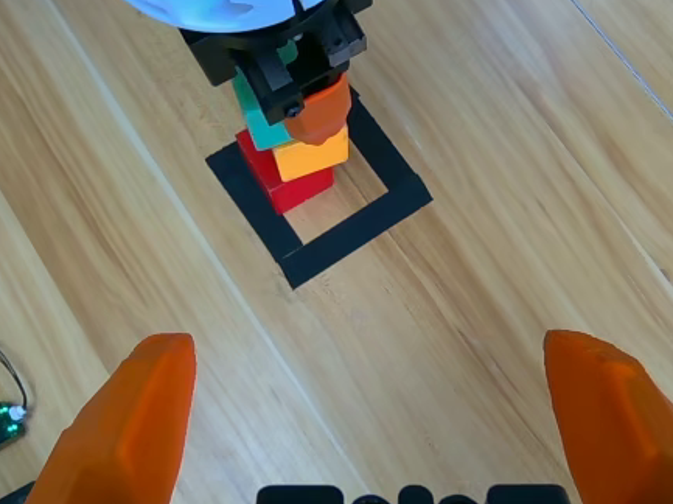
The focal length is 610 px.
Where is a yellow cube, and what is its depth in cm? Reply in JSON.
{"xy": [296, 157], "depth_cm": 30.9}
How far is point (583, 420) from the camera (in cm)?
12.5
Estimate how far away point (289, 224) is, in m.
0.374
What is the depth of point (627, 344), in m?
0.357
